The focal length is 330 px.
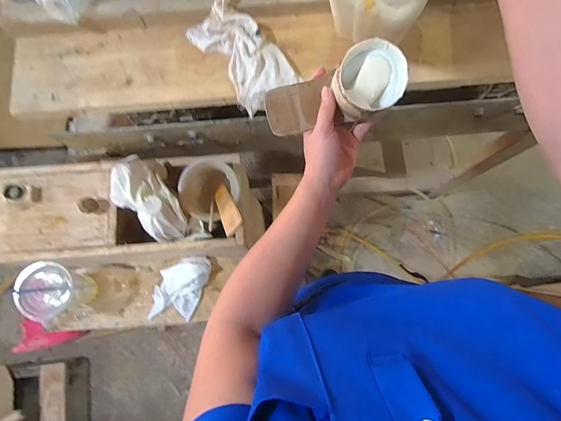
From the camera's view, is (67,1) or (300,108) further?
(67,1)

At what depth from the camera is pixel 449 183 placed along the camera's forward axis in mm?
1250

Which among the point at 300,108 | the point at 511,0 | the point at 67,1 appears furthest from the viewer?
the point at 67,1

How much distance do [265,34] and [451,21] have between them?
311 millimetres

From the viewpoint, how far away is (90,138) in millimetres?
620

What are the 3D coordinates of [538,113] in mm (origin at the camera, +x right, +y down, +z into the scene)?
(213, -80, 268)

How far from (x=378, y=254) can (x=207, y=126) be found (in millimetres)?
967

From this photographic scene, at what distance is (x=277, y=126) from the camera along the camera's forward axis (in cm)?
41.9

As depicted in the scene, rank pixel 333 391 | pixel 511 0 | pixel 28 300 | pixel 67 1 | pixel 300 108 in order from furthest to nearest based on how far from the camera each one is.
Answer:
pixel 28 300 > pixel 67 1 > pixel 300 108 > pixel 511 0 > pixel 333 391

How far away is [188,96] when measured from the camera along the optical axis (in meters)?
0.528

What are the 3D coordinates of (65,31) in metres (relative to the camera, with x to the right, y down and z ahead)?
(-0.357, -0.297, 0.539)

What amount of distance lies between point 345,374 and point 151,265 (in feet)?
2.236

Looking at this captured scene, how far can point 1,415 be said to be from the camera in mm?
1116

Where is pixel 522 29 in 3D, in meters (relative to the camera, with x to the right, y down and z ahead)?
(0.186, -0.139, 0.250)

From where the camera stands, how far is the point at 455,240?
4.391 ft

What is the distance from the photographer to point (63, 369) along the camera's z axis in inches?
44.13

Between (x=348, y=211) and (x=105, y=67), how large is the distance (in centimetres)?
105.2

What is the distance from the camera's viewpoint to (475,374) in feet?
0.692

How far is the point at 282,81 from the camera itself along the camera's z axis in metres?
0.518

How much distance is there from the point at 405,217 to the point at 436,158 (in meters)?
0.296

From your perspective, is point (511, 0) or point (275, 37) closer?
point (511, 0)

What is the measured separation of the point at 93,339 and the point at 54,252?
0.795m

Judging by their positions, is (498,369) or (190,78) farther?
(190,78)
